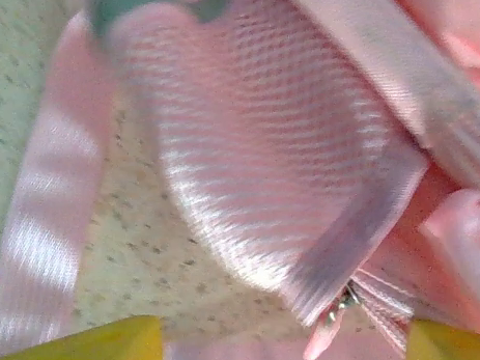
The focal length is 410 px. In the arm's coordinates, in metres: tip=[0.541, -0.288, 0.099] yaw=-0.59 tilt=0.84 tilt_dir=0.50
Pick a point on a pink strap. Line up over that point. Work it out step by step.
Pink strap: pixel (40, 225)
Spot straight below the gripper: (192, 320)
Gap right in the image ≈ -0.057 m
Gap up in the image ≈ 0.034 m
Image right, in the arm's axes = (cos(yaw), sin(yaw)) = (cos(-0.59), sin(-0.59)) = (0.831, -0.556)
Image up, in the arm's axes = (-sin(yaw), cos(yaw)) = (0.556, 0.831)
Move = gap right × image right + gap up × image up = -0.057 × (0.831, -0.556) + 0.034 × (0.556, 0.831) = (-0.028, 0.060) m
Target = tip + move = (0.541, -0.288) + (-0.028, 0.060) = (0.513, -0.228) m
Distance to move = √((-0.028)² + 0.060²) = 0.066 m
Already lined up (within 0.02 m)? 0.066 ≥ 0.02, so no
